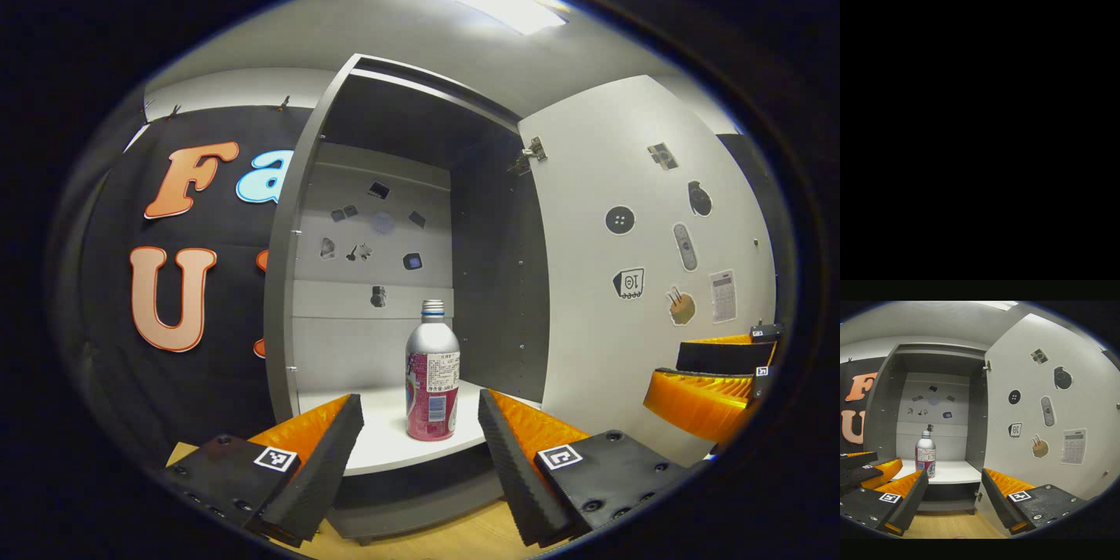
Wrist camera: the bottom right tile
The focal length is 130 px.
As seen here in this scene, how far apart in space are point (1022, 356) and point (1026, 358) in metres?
0.02

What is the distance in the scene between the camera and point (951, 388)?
0.70 m

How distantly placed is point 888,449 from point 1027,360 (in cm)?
61.5

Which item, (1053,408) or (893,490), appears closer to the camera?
(893,490)

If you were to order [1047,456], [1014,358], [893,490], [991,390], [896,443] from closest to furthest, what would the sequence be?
[893,490] < [1047,456] < [1014,358] < [991,390] < [896,443]

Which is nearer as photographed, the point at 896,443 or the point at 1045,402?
the point at 1045,402

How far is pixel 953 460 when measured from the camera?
0.66 metres

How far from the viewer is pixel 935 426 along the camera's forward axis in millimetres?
641

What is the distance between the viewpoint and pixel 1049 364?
175 mm

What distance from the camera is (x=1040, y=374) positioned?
0.650 feet

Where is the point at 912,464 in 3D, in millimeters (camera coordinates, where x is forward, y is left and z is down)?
(491, 315, 244)

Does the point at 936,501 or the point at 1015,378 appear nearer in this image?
the point at 1015,378

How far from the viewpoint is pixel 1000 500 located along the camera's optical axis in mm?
80

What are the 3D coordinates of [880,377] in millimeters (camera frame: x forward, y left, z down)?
(268, 298, -158)

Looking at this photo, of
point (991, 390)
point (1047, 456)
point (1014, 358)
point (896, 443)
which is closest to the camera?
point (1047, 456)

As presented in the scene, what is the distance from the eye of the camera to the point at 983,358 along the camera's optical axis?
1.604 ft

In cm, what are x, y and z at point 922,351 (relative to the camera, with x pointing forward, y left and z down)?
(39.8, 21.6, -32.9)

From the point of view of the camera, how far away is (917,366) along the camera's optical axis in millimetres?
530

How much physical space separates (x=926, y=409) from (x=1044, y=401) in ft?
1.96

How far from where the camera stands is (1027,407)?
236mm

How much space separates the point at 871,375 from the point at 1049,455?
3.814ft

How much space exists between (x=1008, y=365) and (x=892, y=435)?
584 millimetres

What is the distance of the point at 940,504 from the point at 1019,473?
483mm
